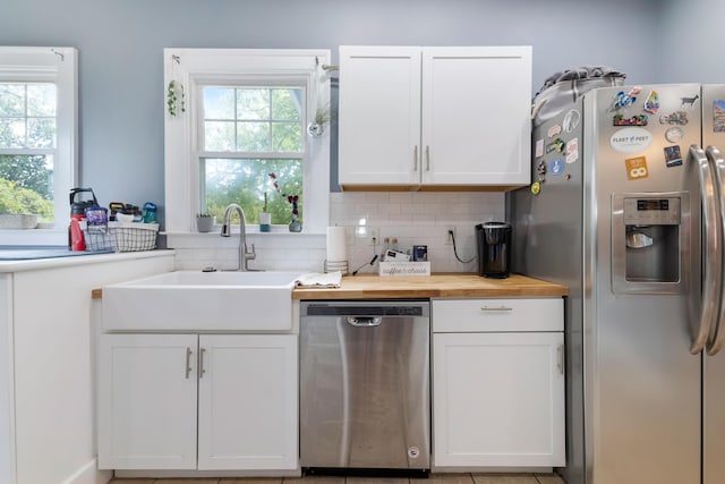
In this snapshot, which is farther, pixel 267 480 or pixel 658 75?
pixel 658 75

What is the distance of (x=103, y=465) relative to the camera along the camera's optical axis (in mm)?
1605

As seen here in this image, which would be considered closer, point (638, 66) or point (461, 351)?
point (461, 351)

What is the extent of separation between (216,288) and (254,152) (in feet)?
3.51

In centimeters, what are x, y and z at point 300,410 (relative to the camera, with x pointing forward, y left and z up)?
(162, 28, -77)

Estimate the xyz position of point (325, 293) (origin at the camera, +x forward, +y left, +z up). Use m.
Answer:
(1.60, 0.17, -0.23)

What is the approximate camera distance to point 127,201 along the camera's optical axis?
228 centimetres

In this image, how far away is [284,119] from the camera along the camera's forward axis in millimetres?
2324

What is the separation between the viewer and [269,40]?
225cm

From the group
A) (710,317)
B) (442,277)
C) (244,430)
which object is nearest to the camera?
(710,317)

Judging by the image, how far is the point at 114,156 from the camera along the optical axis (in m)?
2.27

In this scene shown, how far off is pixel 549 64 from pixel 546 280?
145cm

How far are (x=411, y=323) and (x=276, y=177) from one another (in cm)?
133

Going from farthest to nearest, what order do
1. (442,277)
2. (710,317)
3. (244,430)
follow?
(442,277) > (244,430) > (710,317)

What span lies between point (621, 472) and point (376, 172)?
5.59 ft

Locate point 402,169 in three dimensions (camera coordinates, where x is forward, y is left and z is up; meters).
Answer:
(1.94, -0.22, 0.40)

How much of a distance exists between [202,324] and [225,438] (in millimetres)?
528

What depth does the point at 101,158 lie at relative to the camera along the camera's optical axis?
2.26m

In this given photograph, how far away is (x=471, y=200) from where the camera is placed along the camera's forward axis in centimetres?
229

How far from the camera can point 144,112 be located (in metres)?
2.27

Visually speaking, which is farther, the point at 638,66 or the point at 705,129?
the point at 638,66

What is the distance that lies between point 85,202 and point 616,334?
2706 millimetres

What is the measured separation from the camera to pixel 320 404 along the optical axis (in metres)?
1.61
